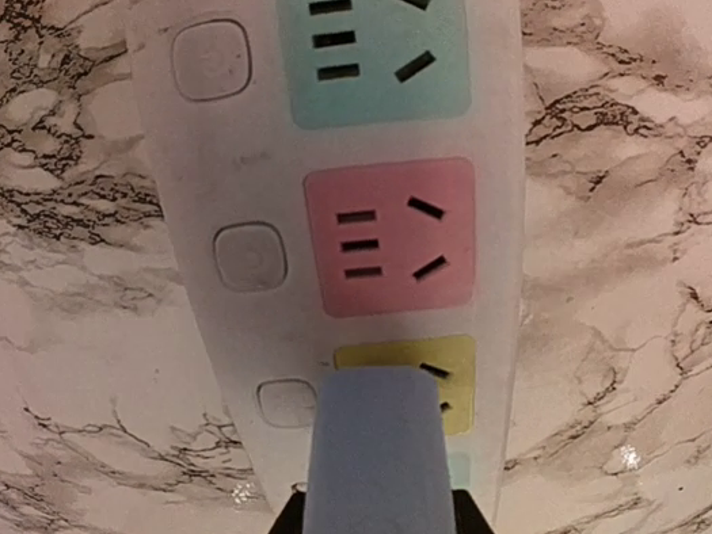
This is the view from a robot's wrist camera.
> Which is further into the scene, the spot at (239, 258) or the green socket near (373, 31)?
spot at (239, 258)
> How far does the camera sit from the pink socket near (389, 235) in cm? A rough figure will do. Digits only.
9
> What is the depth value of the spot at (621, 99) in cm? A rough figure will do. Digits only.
11
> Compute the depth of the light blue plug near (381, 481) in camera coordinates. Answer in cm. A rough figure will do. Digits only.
7
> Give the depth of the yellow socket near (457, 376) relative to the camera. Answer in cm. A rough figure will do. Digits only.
11
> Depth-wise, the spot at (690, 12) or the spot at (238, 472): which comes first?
spot at (690, 12)
